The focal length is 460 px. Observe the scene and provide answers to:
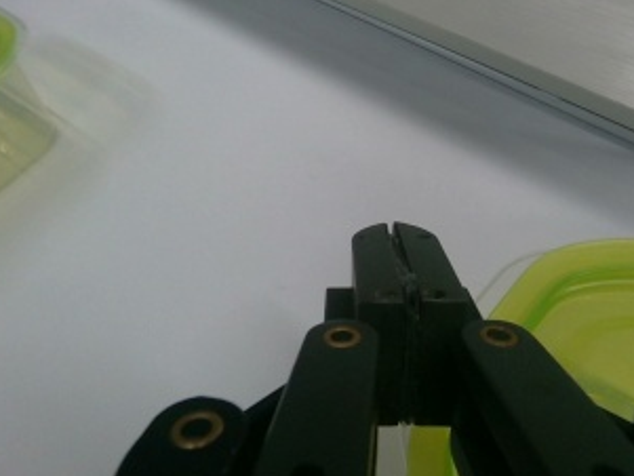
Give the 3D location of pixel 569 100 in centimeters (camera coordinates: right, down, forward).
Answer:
(11.0, -6.0, 19.0)

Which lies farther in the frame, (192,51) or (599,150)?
(192,51)

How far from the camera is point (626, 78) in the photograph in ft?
0.605

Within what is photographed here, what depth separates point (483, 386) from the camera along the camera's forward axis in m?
0.062

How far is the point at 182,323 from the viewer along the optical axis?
0.174 metres

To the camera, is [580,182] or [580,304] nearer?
[580,304]

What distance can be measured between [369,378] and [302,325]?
10.6 centimetres

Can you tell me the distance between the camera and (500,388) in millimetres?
58

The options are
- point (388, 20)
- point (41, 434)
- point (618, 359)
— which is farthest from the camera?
point (388, 20)

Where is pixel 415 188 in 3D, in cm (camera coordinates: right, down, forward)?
(4.1, -2.1, 18.9)

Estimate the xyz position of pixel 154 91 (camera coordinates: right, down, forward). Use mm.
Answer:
(-81, -74, 236)

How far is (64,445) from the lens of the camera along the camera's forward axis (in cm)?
15.9

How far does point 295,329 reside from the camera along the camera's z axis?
0.167 metres

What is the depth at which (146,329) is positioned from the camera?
17.5 cm

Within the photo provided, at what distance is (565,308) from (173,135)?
0.182 metres

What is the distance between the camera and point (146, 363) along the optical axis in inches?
6.63

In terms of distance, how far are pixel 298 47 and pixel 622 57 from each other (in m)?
0.153

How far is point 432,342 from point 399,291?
1.0cm

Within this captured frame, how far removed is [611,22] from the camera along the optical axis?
0.202 meters

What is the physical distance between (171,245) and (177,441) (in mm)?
143

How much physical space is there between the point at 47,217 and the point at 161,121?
0.066 m

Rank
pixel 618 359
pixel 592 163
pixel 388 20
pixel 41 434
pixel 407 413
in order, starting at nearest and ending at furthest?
pixel 407 413, pixel 618 359, pixel 41 434, pixel 592 163, pixel 388 20

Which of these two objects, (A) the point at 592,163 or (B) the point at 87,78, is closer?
(A) the point at 592,163
